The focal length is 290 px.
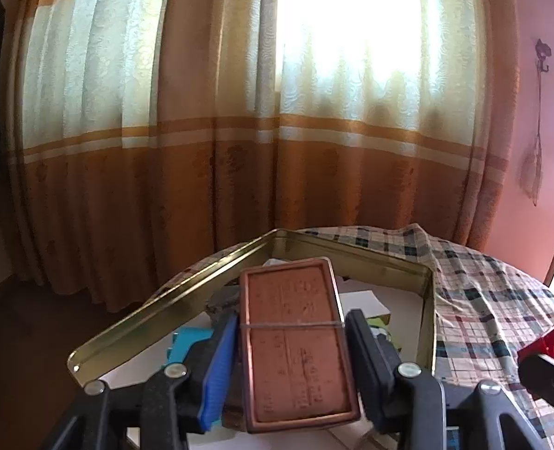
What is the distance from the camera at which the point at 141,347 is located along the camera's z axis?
18.6 cm

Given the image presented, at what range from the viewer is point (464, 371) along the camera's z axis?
19.1 centimetres

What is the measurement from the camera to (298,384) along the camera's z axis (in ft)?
0.291

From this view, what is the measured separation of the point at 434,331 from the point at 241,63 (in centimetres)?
72.8

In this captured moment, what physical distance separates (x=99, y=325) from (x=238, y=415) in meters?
1.142

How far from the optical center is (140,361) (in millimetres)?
178

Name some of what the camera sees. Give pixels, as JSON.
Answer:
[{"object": "gold box", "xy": [425, 298]}]

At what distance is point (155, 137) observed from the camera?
65.1 centimetres

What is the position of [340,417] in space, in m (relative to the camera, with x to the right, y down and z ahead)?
(0.021, 0.065, 0.078)

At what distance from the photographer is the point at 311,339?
0.101 m

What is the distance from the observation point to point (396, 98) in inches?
24.32

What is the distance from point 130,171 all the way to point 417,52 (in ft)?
2.835

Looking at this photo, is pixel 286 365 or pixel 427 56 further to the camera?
pixel 427 56

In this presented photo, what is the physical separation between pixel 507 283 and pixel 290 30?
70.2 cm

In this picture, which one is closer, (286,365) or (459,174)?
(286,365)

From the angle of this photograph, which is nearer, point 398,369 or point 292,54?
point 398,369

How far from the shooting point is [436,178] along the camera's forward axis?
660 mm

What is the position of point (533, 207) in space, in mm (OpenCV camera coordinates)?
(877, -81, 674)
